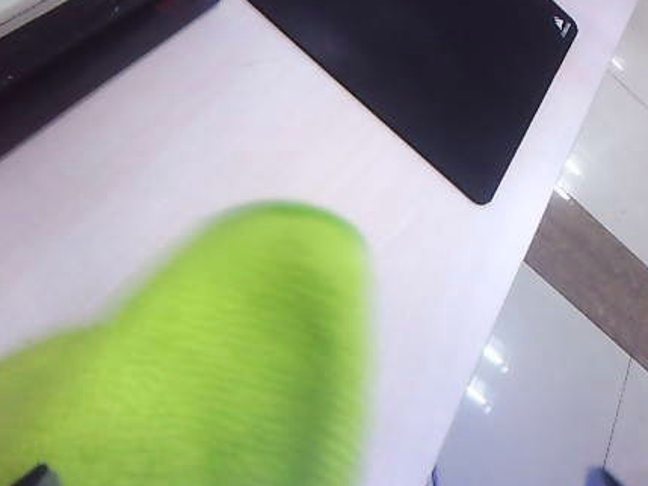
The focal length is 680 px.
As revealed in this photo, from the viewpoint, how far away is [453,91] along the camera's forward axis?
585 millimetres

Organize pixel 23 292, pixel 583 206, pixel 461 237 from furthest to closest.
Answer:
pixel 583 206 → pixel 461 237 → pixel 23 292

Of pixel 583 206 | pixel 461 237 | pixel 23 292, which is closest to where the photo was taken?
pixel 23 292

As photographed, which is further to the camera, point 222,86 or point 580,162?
point 580,162

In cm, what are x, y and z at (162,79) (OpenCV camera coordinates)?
(-10.6, -10.9, 45.9)

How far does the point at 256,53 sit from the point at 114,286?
0.674ft

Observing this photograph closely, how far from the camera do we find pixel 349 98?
53.0cm

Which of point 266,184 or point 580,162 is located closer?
point 266,184

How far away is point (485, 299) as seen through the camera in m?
0.52

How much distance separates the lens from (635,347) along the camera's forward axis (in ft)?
6.07

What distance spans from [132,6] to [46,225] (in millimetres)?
144

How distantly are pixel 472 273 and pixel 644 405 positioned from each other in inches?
59.66

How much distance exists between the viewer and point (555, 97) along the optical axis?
0.66 metres

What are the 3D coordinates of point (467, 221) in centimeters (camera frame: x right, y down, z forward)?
(11.5, -1.7, 54.1)

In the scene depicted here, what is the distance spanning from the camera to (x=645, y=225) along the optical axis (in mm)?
2085

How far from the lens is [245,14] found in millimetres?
512

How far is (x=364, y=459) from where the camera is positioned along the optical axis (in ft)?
1.40

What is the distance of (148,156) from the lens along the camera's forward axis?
435 millimetres

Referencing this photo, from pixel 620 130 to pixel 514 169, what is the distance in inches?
72.89

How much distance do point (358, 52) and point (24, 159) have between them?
0.27 m

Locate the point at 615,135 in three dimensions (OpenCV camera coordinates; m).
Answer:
(0.968, -0.358, 2.193)

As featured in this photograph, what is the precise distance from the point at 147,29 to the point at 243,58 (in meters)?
0.07
